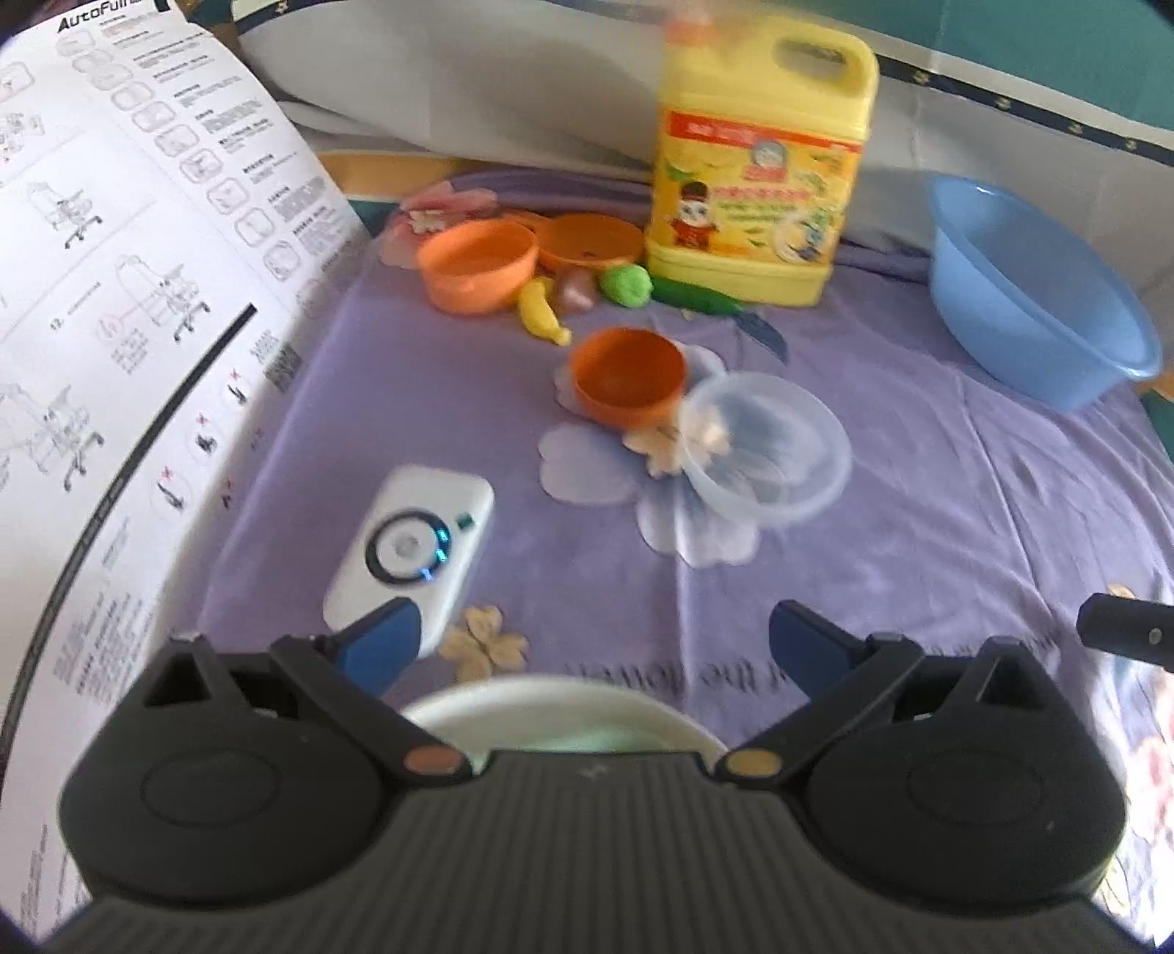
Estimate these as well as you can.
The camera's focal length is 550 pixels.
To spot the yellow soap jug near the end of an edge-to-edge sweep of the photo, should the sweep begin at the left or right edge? left
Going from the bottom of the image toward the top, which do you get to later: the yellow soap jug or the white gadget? the yellow soap jug
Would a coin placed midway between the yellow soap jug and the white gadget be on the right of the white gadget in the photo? yes
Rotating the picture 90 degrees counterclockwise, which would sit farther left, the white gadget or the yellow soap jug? the yellow soap jug
